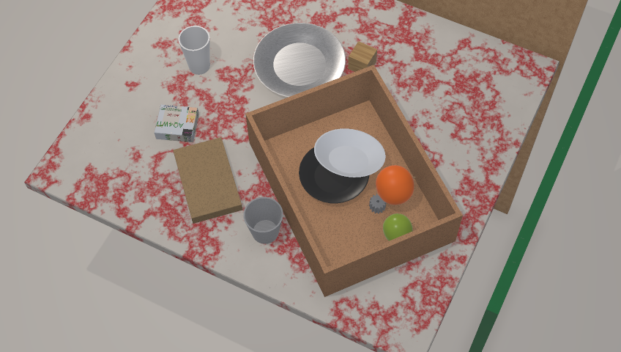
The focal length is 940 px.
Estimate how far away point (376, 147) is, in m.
2.03
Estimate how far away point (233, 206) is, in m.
1.98
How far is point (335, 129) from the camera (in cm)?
210.0
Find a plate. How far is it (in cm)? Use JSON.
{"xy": [349, 152], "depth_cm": 203.3}
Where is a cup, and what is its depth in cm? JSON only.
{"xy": [195, 48], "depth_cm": 217.4}
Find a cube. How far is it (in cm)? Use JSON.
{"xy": [362, 56], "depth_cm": 214.0}
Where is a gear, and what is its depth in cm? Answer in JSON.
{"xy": [377, 204], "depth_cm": 198.1}
